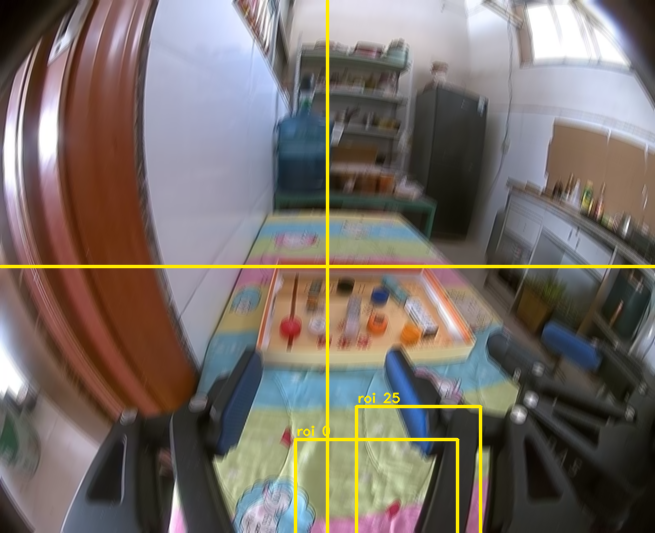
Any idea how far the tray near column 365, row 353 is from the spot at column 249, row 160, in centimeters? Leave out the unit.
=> 53.6
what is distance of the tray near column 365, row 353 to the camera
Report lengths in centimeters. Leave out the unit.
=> 29.7
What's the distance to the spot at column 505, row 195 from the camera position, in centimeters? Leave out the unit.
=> 172.6
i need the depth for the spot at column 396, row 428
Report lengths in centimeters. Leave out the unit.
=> 23.4
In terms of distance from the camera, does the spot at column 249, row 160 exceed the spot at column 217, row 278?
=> yep
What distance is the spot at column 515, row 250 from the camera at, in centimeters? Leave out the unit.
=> 129.8
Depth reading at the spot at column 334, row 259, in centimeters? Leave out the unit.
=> 55.5
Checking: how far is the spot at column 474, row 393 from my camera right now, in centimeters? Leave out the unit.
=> 26.7
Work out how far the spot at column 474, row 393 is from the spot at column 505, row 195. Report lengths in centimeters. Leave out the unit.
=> 226.7
